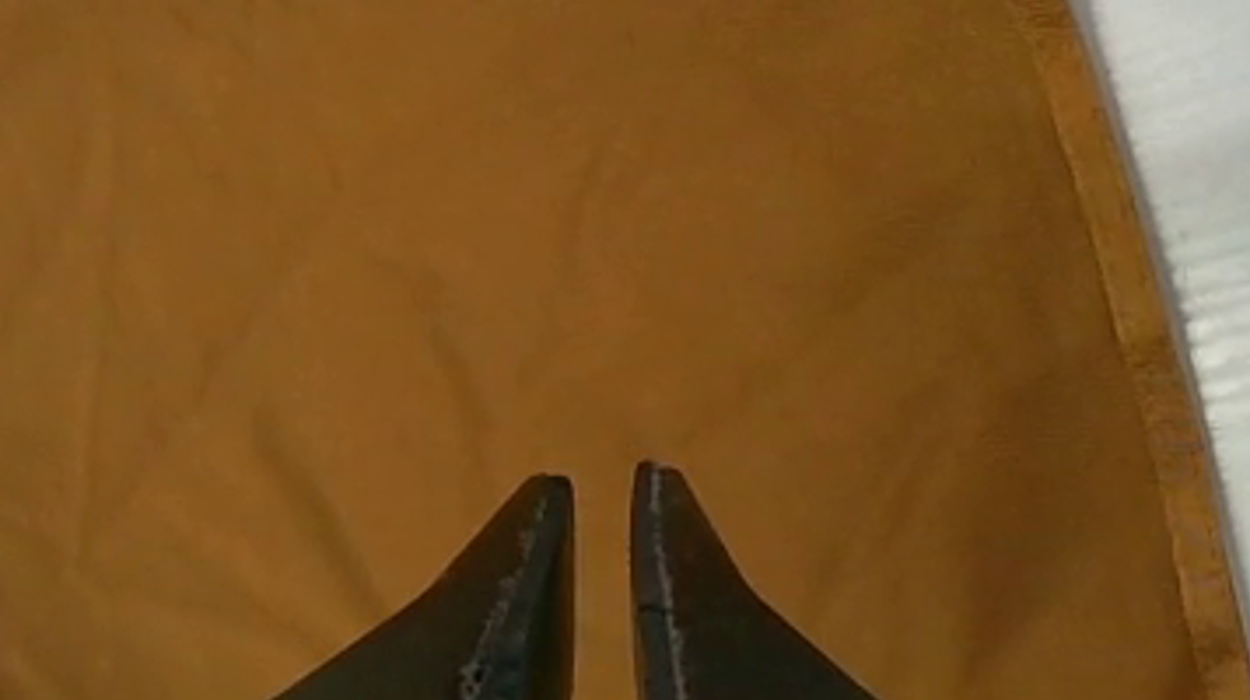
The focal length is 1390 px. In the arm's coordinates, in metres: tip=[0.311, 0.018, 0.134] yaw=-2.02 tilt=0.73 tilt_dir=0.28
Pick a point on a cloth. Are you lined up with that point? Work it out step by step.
Cloth: pixel (561, 71)
Going straight down, the gripper lands at: (943, 243)
Gap right in the picture ≈ -0.076 m
Gap up in the picture ≈ 0.023 m
Picture right, in the arm's axes = (cos(yaw), sin(yaw)) = (cos(-2.02), sin(-2.02)) = (-0.434, -0.901)
Picture up, in the arm's axes = (-sin(yaw), cos(yaw)) = (0.901, -0.434)
Move = gap right * picture right + gap up * picture up = -0.076 * (-0.434, -0.901) + 0.023 * (0.901, -0.434) = (0.054, 0.058) m
Target = tip + move = (0.311, 0.018) + (0.054, 0.058) = (0.365, 0.076) m
Length of the move = sqrt(0.054^2 + 0.058^2) = 0.079 m
Lined up (within 0.02 m)? 0.079 >= 0.02, so no
